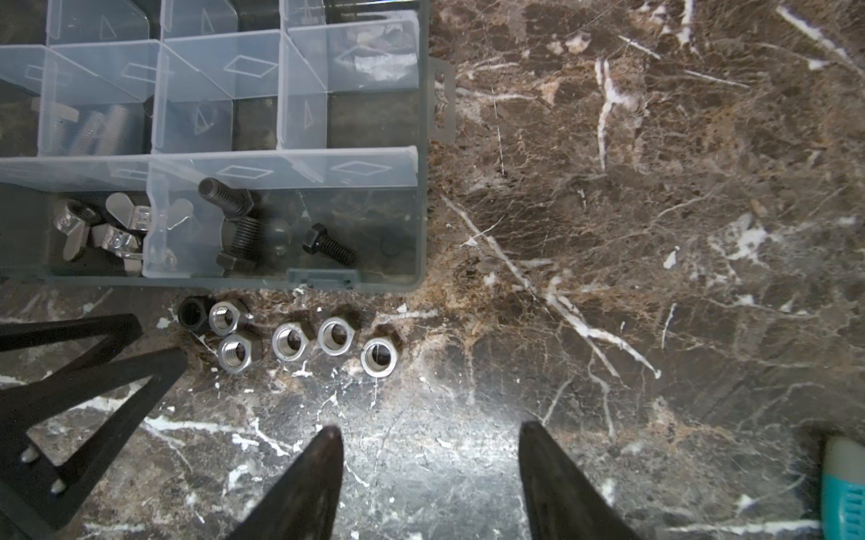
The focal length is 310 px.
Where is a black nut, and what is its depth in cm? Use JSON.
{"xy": [193, 310], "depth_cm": 21.5}
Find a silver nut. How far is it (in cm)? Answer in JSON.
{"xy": [239, 353], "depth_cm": 21.6}
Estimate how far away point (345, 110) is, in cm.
21.6
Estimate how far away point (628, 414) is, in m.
0.189
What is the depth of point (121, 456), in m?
0.219
